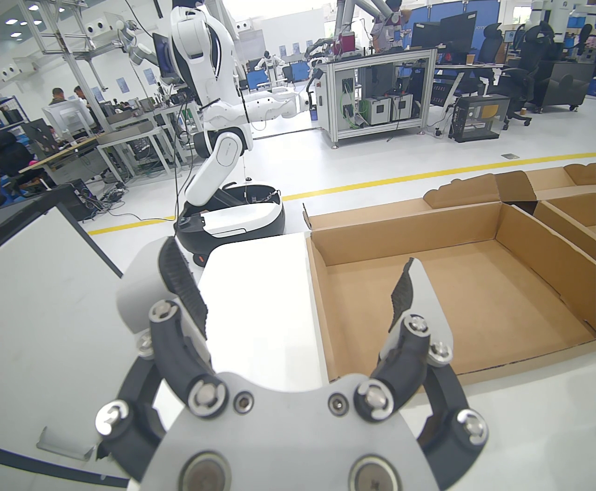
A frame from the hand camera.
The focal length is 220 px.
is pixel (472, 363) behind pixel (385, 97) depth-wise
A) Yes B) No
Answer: B) No
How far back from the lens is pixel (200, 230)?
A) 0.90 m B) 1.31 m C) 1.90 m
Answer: B) 1.31 m
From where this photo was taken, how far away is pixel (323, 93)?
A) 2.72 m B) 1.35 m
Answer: A) 2.72 m
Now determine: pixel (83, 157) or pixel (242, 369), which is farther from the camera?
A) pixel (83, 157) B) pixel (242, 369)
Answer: A) pixel (83, 157)
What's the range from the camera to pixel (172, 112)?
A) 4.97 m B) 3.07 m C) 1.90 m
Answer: B) 3.07 m
